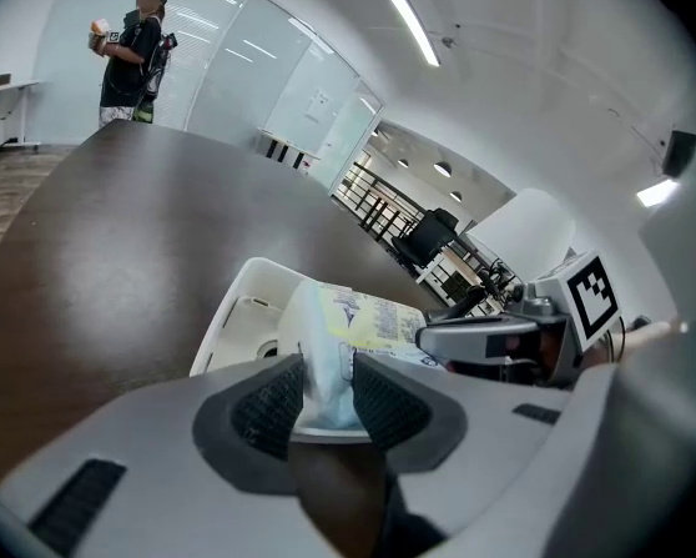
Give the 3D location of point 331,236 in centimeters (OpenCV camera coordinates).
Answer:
(-4.1, -10.6, 45.9)

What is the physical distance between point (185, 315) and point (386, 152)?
20.326 feet

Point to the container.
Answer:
[237,325]

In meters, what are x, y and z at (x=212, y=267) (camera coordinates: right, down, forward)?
(-0.158, -0.011, 0.187)

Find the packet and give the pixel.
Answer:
(366, 320)

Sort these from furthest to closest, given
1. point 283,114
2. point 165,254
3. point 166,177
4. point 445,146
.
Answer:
point 445,146 > point 283,114 > point 166,177 > point 165,254

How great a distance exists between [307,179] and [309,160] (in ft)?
8.83

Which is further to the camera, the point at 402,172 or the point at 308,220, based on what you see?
the point at 402,172

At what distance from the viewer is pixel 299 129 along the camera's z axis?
242.7 cm

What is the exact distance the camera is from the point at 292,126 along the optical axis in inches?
91.47

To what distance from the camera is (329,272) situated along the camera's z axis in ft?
1.10

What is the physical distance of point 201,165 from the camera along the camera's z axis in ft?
1.07

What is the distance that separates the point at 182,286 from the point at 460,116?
4254 mm

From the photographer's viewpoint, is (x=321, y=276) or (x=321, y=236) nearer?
(x=321, y=276)

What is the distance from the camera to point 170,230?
173 mm

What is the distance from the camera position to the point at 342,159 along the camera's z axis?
11.384ft

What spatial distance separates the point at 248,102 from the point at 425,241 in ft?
10.21

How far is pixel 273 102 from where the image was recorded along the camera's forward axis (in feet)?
6.10

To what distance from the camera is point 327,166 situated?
3398 mm
